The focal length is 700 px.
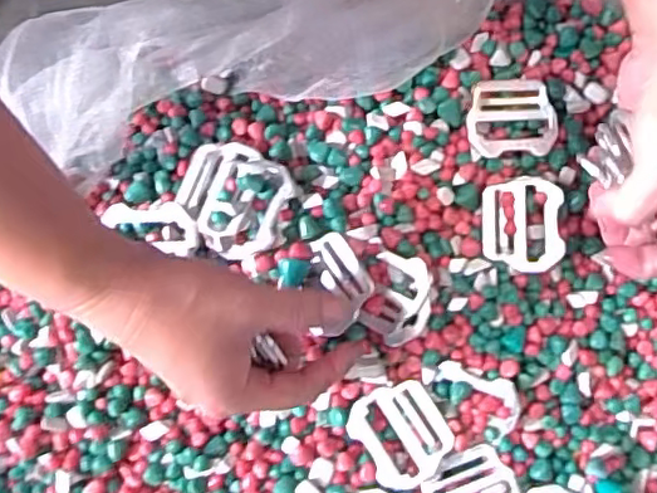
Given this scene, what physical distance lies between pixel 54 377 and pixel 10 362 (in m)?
0.03

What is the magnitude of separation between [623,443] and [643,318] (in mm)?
77

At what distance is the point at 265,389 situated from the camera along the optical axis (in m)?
0.34

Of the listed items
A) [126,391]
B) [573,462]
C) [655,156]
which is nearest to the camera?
[655,156]

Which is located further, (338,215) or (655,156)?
(338,215)

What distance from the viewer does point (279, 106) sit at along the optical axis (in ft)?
1.53

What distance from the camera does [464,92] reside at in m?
0.44

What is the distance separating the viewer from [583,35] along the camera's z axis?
0.43 meters

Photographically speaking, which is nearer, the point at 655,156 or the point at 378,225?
the point at 655,156

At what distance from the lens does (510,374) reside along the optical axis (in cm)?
40.6

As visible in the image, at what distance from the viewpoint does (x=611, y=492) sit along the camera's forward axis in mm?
397

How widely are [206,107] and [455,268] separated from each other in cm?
19.2

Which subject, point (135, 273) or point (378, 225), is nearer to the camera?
point (135, 273)

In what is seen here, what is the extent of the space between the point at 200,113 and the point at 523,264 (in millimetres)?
227

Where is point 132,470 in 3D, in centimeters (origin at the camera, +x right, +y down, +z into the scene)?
(-11.5, 13.3, 44.2)

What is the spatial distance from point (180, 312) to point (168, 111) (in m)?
0.20

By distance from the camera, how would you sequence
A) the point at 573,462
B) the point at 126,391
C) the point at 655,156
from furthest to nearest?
the point at 126,391, the point at 573,462, the point at 655,156

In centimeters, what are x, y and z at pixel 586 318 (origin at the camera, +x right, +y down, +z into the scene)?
(15.8, 4.5, 41.6)

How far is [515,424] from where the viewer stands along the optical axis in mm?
407

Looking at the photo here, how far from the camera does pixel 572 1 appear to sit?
0.44 meters

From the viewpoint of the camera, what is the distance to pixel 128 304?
306 mm

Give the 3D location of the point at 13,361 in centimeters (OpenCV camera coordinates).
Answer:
(-19.0, 7.0, 46.1)

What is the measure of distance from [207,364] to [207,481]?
0.14m
